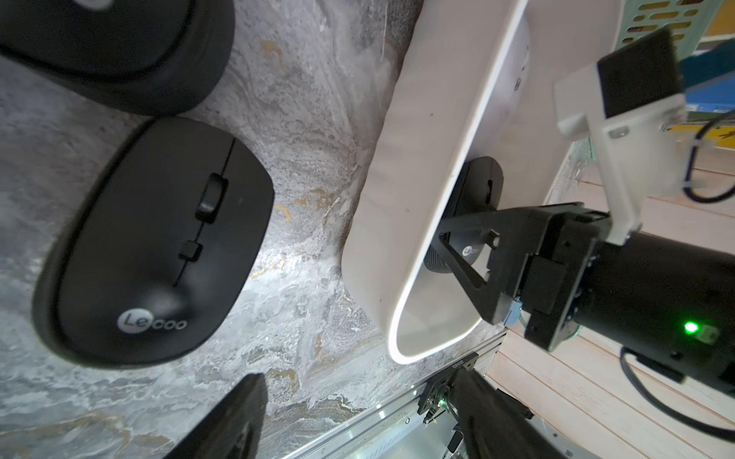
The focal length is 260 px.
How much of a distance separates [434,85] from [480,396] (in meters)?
0.122

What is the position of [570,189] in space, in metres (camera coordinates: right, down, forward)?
(0.451, -0.091, 0.551)

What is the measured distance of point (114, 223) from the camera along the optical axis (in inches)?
3.12

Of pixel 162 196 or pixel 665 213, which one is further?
pixel 665 213

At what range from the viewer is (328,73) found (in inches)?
5.00

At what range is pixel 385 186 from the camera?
142 millimetres

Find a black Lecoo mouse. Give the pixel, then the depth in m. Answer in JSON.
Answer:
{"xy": [159, 242], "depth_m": 0.086}

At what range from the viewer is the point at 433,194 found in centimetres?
11.3

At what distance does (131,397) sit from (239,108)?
0.460ft

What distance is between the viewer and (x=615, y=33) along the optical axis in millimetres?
173

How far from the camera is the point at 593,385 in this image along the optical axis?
0.603 m

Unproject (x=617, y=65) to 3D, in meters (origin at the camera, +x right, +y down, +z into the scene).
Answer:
(0.113, -0.070, 0.113)

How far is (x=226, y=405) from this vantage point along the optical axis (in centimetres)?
7.4

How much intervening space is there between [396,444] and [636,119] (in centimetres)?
50.4

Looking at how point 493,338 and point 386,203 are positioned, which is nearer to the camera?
point 386,203

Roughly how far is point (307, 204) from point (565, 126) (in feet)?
0.462

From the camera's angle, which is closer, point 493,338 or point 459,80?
point 459,80

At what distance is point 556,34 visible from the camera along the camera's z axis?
0.615ft
